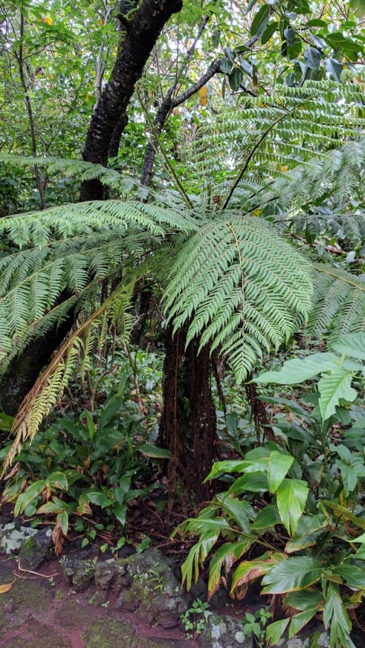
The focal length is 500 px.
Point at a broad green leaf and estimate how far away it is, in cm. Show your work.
Location: (299, 369)
Edges: (254, 381), (336, 359)
Size in pixels = √((336 − 254)² + (381 − 359)²) = 85 px
Physical size ≈ 28.4 cm
Depth = focal length × physical size / size in pixels = 500 × 28.4 / 85 = 167.1 cm
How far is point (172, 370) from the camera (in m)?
2.91
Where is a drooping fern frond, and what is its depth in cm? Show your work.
Location: (238, 289)
Edges: (227, 213), (250, 370)
Size in pixels = √((250 − 227)² + (370 − 213)²) = 159 px
Physical size ≈ 64.0 cm
Depth = focal length × physical size / size in pixels = 500 × 64.0 / 159 = 201.3 cm
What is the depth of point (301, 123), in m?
2.51
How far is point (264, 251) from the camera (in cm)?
211.8
